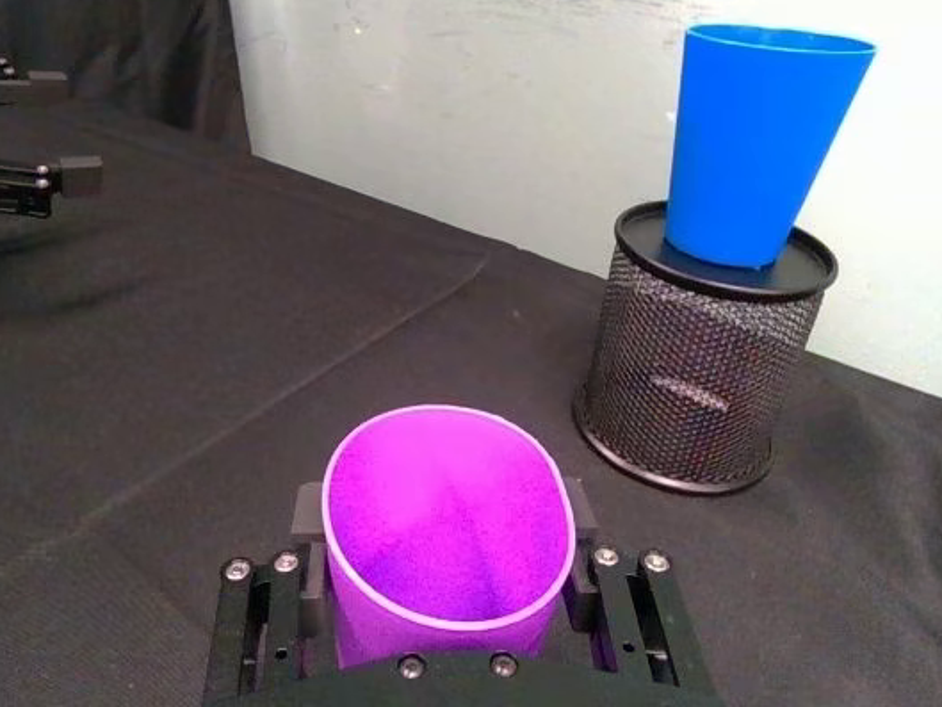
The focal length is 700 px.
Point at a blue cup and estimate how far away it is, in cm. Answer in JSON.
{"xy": [766, 93], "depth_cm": 23.3}
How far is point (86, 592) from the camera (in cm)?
23.8
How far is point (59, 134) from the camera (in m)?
0.694
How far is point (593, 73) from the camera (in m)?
0.724
